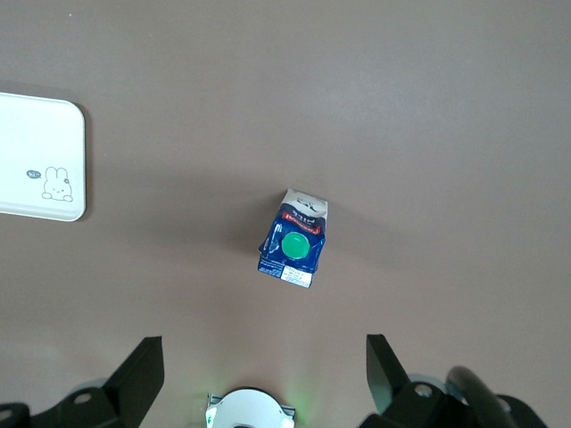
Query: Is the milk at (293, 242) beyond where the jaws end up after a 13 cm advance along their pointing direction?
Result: Yes.
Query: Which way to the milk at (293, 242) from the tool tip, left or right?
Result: Confirmed: right.
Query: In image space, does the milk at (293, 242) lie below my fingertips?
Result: No.
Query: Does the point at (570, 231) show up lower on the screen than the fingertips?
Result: No.
